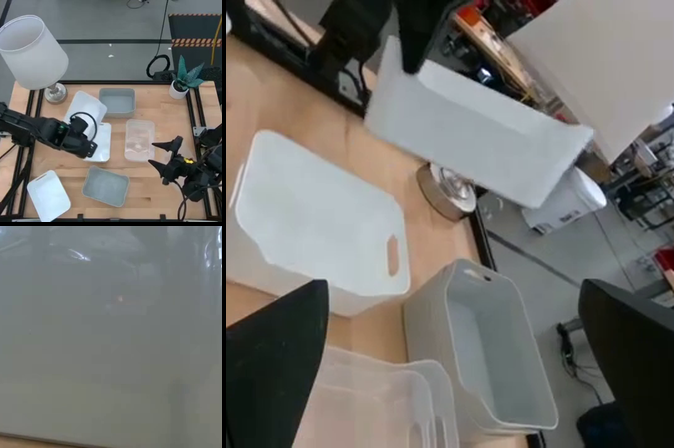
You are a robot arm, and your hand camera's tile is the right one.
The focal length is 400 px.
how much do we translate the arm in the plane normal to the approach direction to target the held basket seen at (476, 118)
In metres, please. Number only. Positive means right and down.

0.040, -0.021

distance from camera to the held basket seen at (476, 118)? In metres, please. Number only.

0.335

